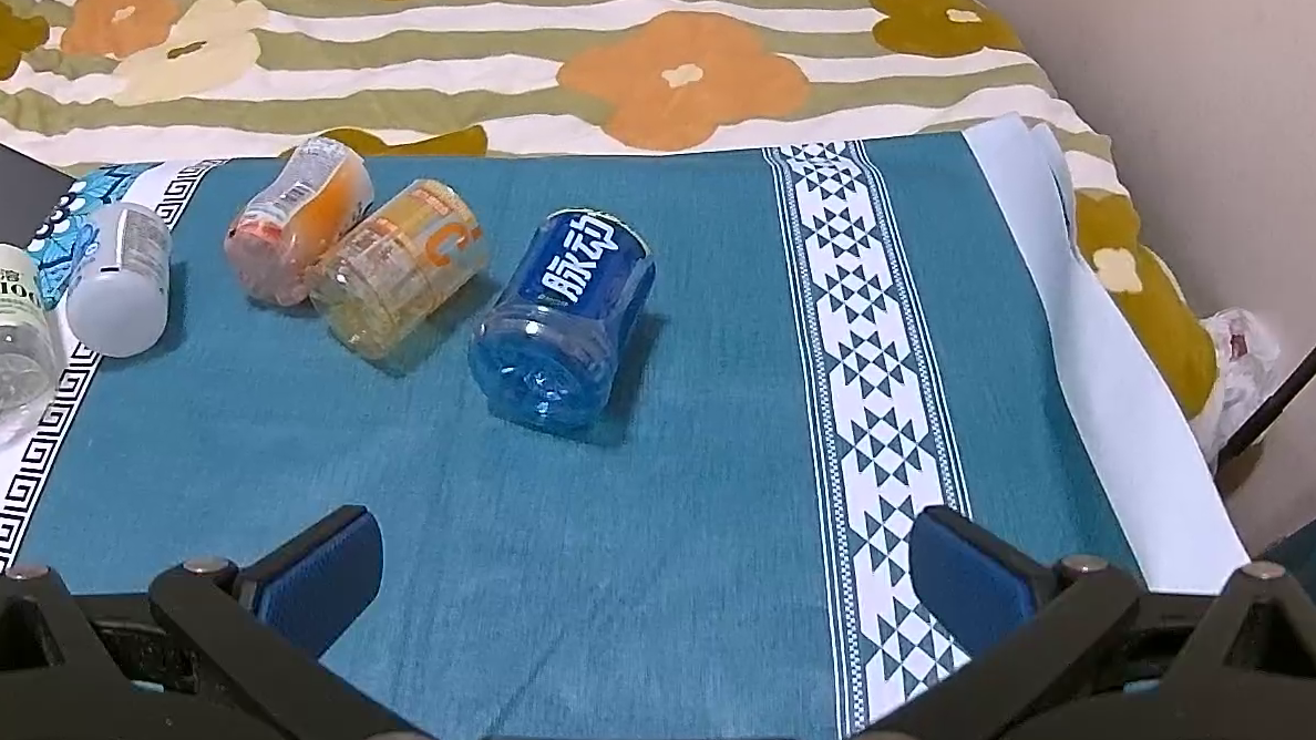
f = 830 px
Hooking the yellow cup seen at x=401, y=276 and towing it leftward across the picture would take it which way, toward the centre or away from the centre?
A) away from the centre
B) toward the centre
A
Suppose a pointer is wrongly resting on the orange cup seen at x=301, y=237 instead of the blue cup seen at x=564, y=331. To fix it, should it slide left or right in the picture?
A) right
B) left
A
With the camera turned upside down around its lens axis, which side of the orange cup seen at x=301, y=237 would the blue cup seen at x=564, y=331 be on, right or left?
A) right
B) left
B
